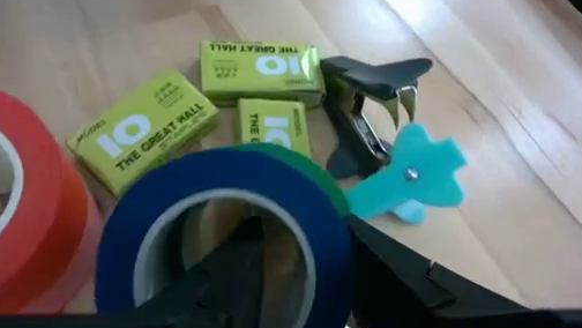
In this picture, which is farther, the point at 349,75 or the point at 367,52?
the point at 367,52

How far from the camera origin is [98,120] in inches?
5.48

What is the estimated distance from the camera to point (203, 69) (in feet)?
0.52

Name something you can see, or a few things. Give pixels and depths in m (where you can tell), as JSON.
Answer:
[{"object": "blue tape roll", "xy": [330, 269], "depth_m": 0.085}, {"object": "green roll", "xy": [333, 188]}]

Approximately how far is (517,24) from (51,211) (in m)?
0.27

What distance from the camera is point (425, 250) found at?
16.2cm

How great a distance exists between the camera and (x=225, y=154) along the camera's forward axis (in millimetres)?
84

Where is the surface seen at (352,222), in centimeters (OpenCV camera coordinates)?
(1.6, 1.6, 10.1)

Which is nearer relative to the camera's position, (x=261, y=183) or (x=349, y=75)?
(x=261, y=183)

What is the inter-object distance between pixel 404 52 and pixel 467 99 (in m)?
0.04

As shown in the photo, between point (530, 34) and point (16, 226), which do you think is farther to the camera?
point (530, 34)

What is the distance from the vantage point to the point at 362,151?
165 millimetres

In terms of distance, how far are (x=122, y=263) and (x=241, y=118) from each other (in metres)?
0.09

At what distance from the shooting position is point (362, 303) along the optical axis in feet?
0.29

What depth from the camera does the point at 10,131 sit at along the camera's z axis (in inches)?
3.72

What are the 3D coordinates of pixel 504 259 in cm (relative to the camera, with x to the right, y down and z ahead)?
(9.5, 4.2, 16.9)

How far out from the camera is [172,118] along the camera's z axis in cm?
14.6

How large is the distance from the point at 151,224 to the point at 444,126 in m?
0.16
